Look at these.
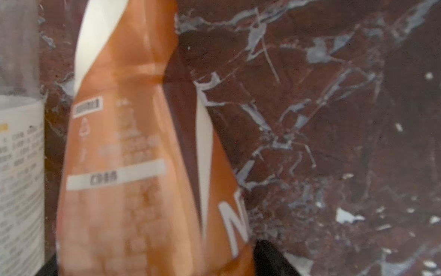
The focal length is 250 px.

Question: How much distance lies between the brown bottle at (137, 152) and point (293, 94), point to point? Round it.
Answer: 0.07 m.

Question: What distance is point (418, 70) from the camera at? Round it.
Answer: 0.10 m.

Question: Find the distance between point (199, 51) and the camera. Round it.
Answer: 0.10 m.

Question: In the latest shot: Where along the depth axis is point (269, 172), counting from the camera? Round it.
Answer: 0.11 m.

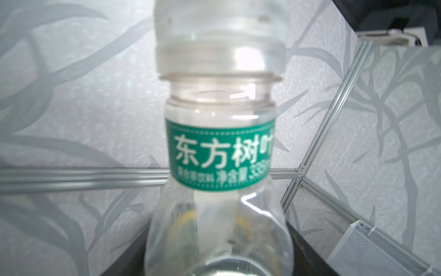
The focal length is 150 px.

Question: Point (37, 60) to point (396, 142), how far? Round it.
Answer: 0.94 m.

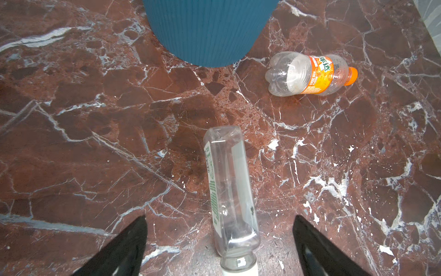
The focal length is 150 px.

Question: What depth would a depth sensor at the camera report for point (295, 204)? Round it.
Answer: 0.24 m.

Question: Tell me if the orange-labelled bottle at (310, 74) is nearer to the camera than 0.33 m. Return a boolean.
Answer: True

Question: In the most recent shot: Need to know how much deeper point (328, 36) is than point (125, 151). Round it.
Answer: 0.14 m.

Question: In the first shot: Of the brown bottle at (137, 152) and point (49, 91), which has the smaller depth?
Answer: The brown bottle at (137, 152).

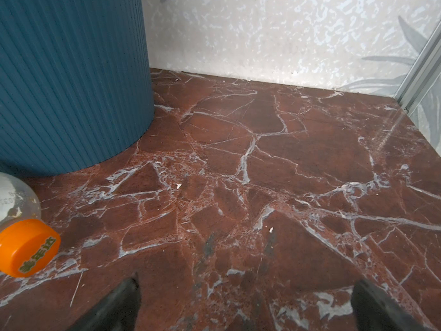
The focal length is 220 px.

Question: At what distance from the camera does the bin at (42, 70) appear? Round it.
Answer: 0.17 m.

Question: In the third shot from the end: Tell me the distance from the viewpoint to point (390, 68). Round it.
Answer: 0.55 m.

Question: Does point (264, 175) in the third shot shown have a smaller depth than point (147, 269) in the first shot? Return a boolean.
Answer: False

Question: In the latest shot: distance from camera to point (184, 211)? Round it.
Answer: 0.21 m.

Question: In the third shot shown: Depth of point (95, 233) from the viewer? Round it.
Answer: 0.18 m.

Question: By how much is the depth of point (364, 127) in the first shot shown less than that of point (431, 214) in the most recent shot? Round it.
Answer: 0.10 m.

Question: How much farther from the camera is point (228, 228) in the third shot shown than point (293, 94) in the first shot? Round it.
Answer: 0.05 m.

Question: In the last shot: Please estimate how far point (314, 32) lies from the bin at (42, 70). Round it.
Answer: 0.39 m.

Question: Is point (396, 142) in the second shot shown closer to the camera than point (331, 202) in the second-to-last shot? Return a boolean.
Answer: False

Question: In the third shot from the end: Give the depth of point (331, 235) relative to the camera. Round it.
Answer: 0.65 m.

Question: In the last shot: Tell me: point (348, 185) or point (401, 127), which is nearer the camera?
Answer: Point (348, 185).

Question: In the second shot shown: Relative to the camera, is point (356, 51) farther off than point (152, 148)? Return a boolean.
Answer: True

